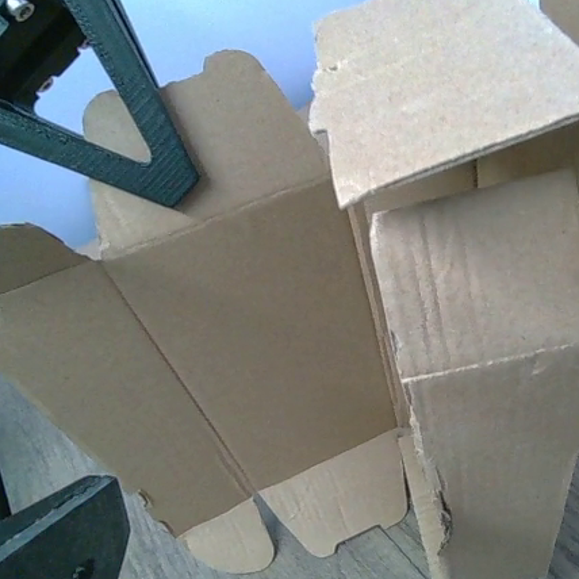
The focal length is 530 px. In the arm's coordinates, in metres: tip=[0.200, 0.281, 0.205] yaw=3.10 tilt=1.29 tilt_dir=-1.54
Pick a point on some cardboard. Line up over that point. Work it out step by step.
Cardboard: at (484, 141)
Going straight down, the gripper lands: below the picture
Gap right in the picture ≈ 0.032 m
Gap up in the picture ≈ 0.039 m
Picture right, in the arm's axes = (cos(yaw), sin(yaw)) = (cos(3.10), sin(3.10)) = (-0.999, 0.042)
Picture up, in the arm's axes = (-sin(yaw), cos(yaw)) = (-0.042, -0.999)
Move = gap right × picture right + gap up × picture up = 0.032 × (-0.999, 0.042) + 0.039 × (-0.042, -0.999) = (-0.034, -0.038) m
New position = tip + move = (0.200, 0.281) + (-0.034, -0.038) = (0.166, 0.243) m
Length of the move = √((-0.034)² + (-0.038)²) = 0.051 m
Lined up before moving (within 0.02 m)? 0.051 ≥ 0.02, so no
